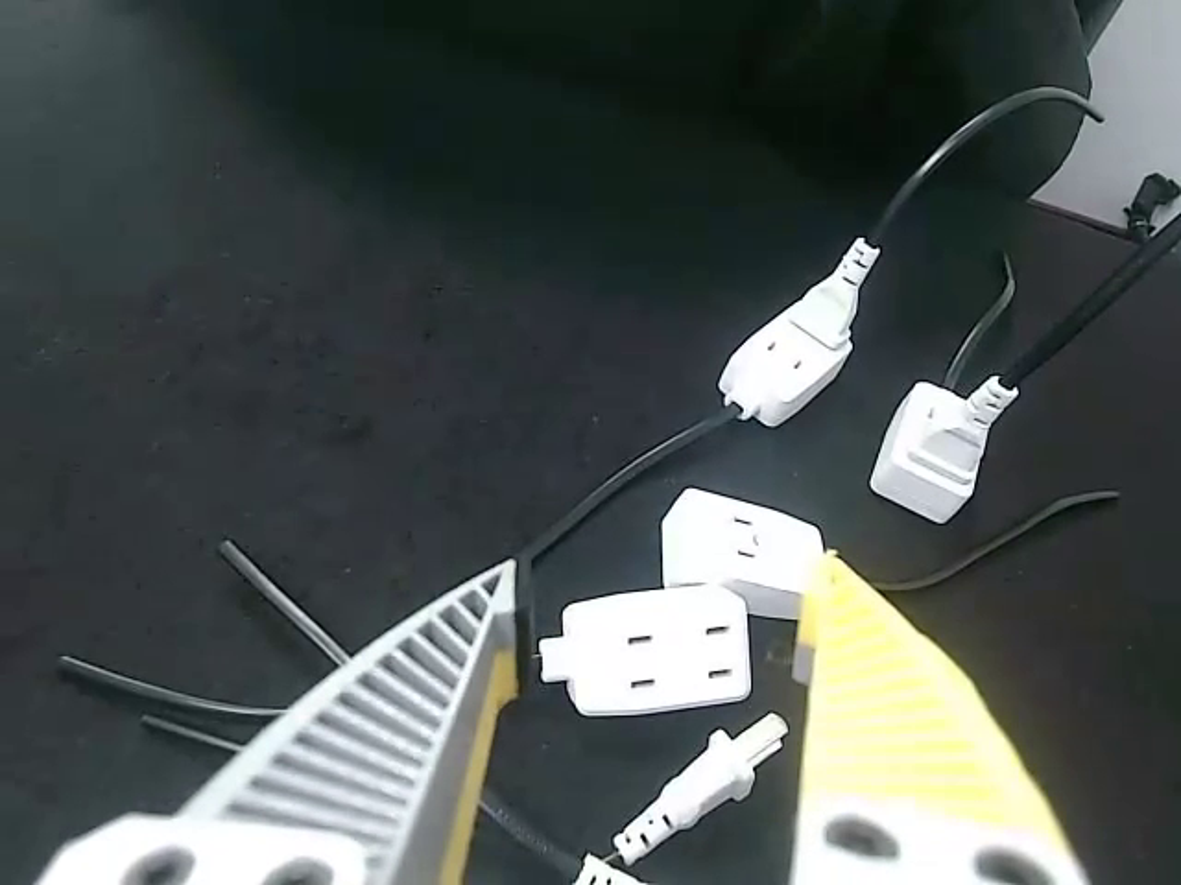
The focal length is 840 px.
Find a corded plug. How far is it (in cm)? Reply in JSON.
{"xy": [794, 358], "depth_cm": 30.7}
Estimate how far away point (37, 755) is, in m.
0.21
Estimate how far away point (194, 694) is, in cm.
22.1
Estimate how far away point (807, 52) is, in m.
0.40
